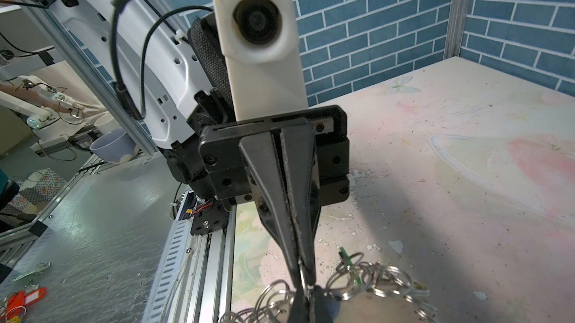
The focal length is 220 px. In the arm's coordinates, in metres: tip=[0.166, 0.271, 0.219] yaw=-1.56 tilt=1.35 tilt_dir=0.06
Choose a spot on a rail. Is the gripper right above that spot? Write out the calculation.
Rail: at (204, 272)
Going straight down, the gripper lands at: (304, 298)
Gap right in the image ≈ -0.219 m
Gap up in the image ≈ 0.145 m
Image right, in the arm's axes = (cos(yaw), sin(yaw)) = (cos(-1.56), sin(-1.56)) = (0.011, -1.000)
Image up, in the arm's axes = (-sin(yaw), cos(yaw)) = (1.000, 0.011)
Move = gap right × image right + gap up × image up = -0.219 × (0.011, -1.000) + 0.145 × (1.000, 0.011) = (0.143, 0.221) m
New position = tip + move = (0.166, 0.271) + (0.143, 0.221) = (0.309, 0.492) m
Distance to move = √(0.143² + 0.221²) = 0.263 m
Lined up (within 0.02 m)? 0.263 ≥ 0.02, so no
